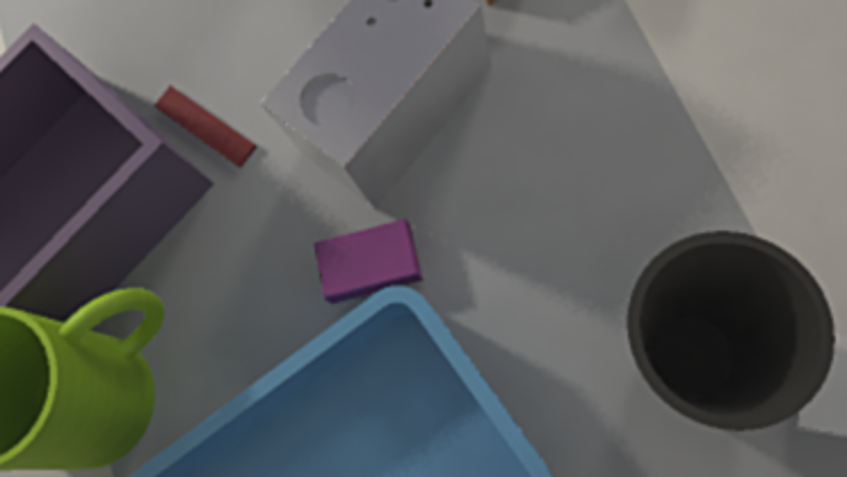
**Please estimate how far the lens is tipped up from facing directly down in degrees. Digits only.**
16

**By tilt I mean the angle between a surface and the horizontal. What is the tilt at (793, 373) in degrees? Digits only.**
82

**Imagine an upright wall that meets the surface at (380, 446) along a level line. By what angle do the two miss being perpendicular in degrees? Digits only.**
0

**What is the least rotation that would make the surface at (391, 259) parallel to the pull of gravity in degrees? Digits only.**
90

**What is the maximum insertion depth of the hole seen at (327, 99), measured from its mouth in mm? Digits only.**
4

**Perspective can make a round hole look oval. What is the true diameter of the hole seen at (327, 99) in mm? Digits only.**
28

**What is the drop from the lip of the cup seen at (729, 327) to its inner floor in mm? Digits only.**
98

